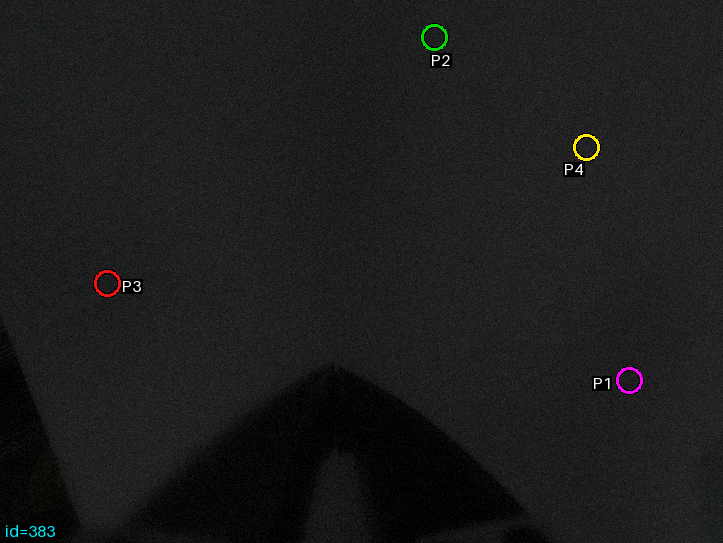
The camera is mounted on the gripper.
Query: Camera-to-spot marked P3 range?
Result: about 10.4 inches
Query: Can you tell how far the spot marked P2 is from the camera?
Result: about 10.5 inches
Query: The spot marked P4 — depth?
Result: about 9.9 inches
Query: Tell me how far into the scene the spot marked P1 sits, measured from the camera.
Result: about 9.4 inches
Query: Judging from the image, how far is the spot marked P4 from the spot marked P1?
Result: about 4.5 inches
